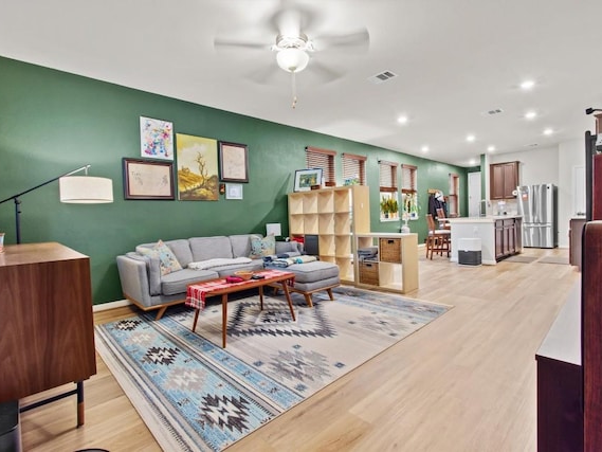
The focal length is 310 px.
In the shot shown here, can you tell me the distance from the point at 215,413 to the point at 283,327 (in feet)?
4.37

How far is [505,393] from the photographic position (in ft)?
6.33

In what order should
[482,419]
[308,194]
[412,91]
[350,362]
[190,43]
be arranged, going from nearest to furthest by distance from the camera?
[482,419], [350,362], [190,43], [412,91], [308,194]

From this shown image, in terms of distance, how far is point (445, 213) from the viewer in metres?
10.2

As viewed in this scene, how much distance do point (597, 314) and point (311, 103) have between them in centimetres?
463

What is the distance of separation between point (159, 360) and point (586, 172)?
377cm

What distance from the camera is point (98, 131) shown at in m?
3.78

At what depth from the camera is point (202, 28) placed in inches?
110

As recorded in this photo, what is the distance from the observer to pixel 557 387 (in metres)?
0.82

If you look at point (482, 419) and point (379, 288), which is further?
point (379, 288)

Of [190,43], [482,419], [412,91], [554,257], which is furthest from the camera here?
[554,257]

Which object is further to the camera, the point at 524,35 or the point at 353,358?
the point at 524,35

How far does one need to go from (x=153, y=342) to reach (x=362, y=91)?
156 inches

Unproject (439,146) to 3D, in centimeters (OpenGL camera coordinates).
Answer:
(357, 205, -816)

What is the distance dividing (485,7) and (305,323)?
320 centimetres

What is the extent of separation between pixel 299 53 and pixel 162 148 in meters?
2.55

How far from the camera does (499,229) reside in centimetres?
665

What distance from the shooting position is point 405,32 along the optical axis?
294 centimetres

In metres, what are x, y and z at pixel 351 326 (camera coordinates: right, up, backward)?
(0.49, -0.98, -3.08)

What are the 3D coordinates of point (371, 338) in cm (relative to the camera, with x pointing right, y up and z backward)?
(62, -99, -279)

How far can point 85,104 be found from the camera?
12.1ft

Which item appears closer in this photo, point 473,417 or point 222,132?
point 473,417

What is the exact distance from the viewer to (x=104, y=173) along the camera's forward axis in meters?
3.84
